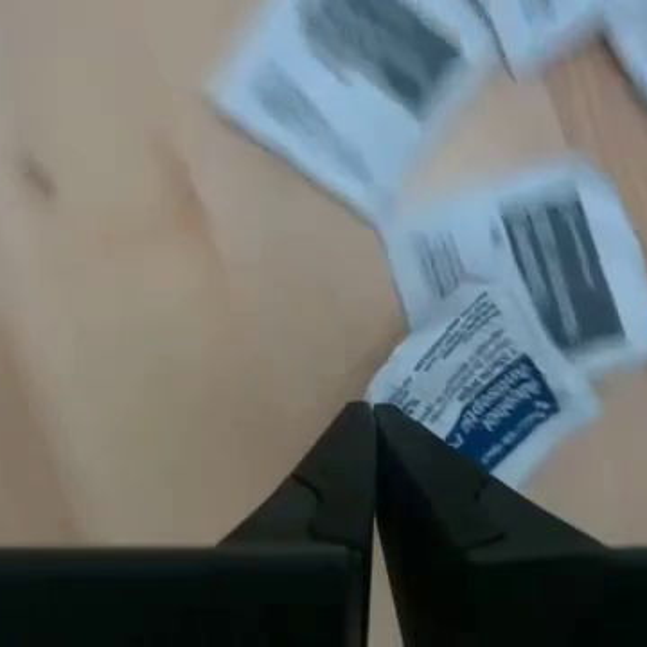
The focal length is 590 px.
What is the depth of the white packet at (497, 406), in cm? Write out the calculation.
Physical size ≈ 4.1 cm
Endpoints: (423, 327), (545, 457)
Apparent size = √((545 - 423)² + (457 - 327)²) = 178 px
Distance = focal length × physical size / apparent size = 590 × 4.1 / 178 = 13.6 cm
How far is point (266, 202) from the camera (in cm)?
13.4
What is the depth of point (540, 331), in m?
0.13
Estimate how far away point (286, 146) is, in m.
0.13
